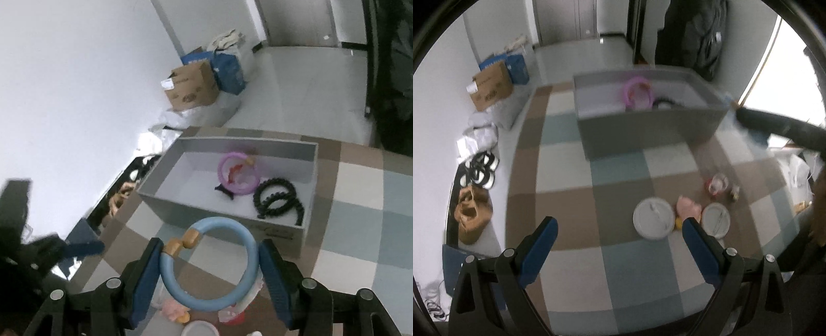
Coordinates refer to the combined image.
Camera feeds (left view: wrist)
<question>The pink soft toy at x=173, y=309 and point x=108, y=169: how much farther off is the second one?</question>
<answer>87 cm behind.</answer>
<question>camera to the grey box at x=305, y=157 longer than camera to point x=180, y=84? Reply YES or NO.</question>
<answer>NO</answer>
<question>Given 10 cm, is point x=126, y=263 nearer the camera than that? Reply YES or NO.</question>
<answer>NO</answer>
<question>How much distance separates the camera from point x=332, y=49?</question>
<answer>The depth is 160 cm.</answer>
